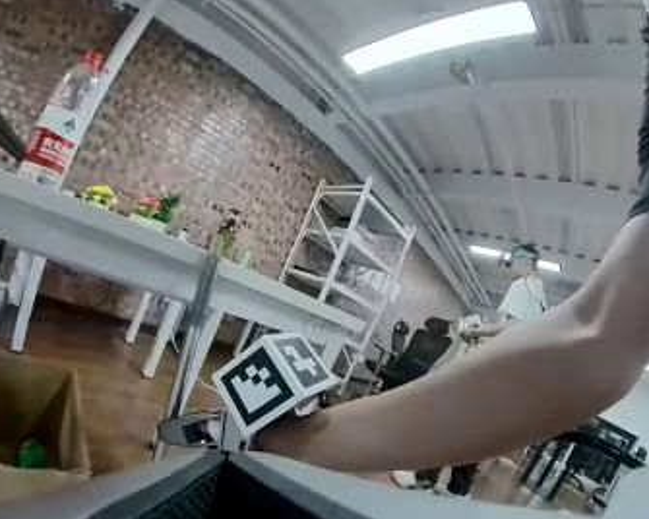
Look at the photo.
**Between the surface at (264, 144) and the surface at (82, 175), what's the distance? (Unit: m)**
1.49 metres.

**Which is farther from the spot the photo was taken from, the surface at (84, 409) or the surface at (274, 217)?**
The surface at (274, 217).

**Give the 3D distance separating the surface at (159, 157) and the surface at (84, 409). (Unit: m)**
1.77 metres.

